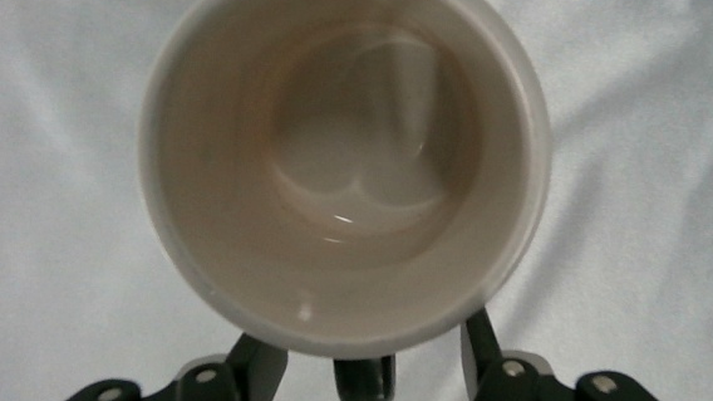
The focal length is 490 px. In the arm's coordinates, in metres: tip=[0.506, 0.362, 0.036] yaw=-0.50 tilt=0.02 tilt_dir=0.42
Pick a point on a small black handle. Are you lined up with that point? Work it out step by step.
Small black handle: pixel (365, 379)
Going straight down, the gripper lands at: (372, 321)
Offset right in the image ≈ 0.001 m
Offset up in the image ≈ 0.006 m, after correcting for the viewing angle (in raw pixels, the point is below the landing spot)
Image right, in the arm's axes = (cos(yaw), sin(yaw)) = (cos(-0.50), sin(-0.50)) = (0.878, -0.479)
Image up, in the arm's axes = (-sin(yaw), cos(yaw)) = (0.479, 0.878)
Move = offset right · image right + offset up · image up = 0.001 · (0.878, -0.479) + 0.006 · (0.479, 0.878) = (0.004, 0.005) m
New position = tip + move = (0.506, 0.362) + (0.004, 0.005) = (0.510, 0.367) m
Length of the move = √(0.004² + 0.005²) = 0.006 m
Lined up (within 0.02 m)? 0.006 < 0.02, so yes
